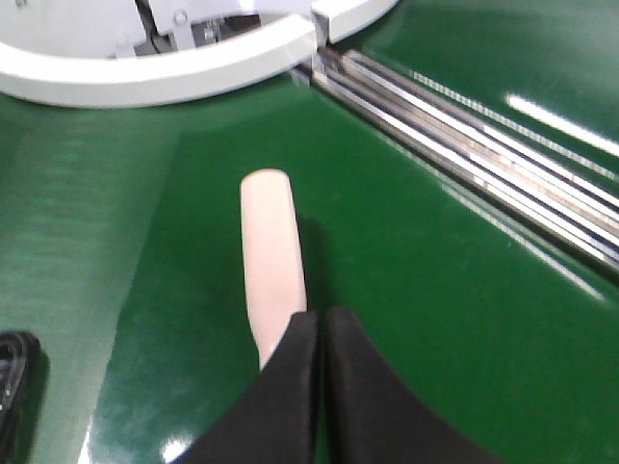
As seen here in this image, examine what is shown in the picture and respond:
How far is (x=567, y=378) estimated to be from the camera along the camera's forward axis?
13.14 inches

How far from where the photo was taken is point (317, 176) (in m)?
0.467

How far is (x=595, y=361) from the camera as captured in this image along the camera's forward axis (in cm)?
33.9

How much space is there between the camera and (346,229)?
0.425 m

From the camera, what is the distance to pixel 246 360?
35.8cm

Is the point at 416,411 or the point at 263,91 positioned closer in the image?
the point at 416,411

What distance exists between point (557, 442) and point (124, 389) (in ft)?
0.900

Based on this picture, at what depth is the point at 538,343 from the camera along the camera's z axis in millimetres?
350

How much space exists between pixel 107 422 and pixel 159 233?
155 millimetres

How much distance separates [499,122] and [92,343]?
0.409m

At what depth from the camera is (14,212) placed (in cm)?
46.2

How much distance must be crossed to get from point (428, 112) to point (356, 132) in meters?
0.078

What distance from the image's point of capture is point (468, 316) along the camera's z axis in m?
0.366

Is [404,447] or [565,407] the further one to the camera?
[565,407]

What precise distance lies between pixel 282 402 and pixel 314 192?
0.379 metres

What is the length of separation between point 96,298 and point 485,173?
0.340 meters

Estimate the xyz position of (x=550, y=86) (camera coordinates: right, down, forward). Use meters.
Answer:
(0.251, -0.151, 0.531)

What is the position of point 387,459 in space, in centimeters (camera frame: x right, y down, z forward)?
(1.0, 2.8, 6.3)

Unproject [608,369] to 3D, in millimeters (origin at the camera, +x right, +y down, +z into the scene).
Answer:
(194, 89, 335)

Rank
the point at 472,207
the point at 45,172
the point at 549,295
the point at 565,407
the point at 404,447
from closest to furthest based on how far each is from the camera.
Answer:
the point at 404,447
the point at 565,407
the point at 549,295
the point at 472,207
the point at 45,172

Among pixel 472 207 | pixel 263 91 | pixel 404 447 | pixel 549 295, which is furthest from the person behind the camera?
pixel 263 91

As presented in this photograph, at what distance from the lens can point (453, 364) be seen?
1.132 ft

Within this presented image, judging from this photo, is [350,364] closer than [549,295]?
Yes
